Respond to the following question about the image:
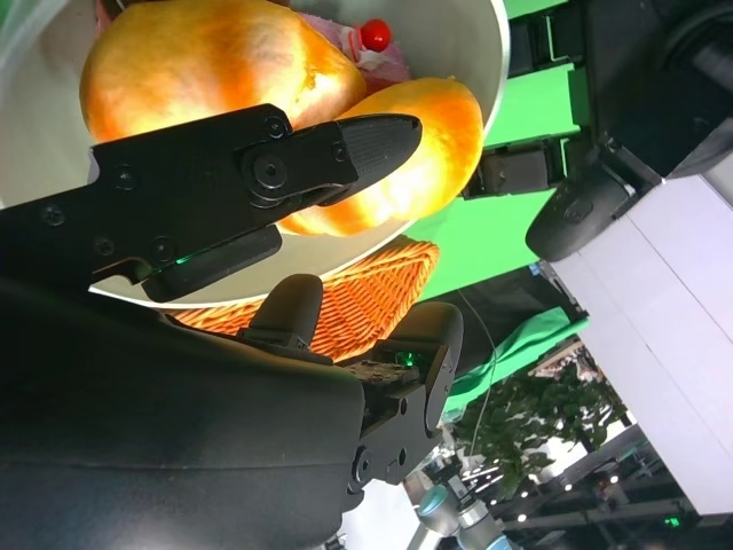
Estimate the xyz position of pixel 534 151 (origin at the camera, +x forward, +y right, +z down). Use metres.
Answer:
(0.224, 0.082, -0.062)

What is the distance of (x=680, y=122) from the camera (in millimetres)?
167

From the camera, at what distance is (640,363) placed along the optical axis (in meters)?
2.401

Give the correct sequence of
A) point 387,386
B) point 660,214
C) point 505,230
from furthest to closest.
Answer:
1. point 660,214
2. point 505,230
3. point 387,386

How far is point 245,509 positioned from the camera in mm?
61

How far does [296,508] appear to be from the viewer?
0.225 feet

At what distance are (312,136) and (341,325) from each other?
0.397 meters

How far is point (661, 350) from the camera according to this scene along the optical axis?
2284 mm

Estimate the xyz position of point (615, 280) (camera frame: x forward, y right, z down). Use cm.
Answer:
(243.6, 133.9, 3.3)

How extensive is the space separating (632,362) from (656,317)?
0.313m

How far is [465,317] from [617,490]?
5.036 meters

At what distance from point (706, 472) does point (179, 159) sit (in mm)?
2925

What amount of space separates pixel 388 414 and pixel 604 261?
270.9 centimetres

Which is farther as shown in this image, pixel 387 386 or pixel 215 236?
pixel 387 386

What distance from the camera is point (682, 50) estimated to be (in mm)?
166

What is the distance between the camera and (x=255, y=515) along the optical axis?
0.206 feet

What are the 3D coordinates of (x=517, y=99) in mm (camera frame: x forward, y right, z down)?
(373, 122, -148)

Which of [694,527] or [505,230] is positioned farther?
[694,527]

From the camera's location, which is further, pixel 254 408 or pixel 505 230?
pixel 505 230

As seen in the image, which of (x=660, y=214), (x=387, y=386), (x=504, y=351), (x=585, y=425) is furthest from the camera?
(x=585, y=425)

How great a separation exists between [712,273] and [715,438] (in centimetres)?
82.1

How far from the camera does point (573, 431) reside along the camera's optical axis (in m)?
4.051

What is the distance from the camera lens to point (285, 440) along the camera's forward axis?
66 millimetres
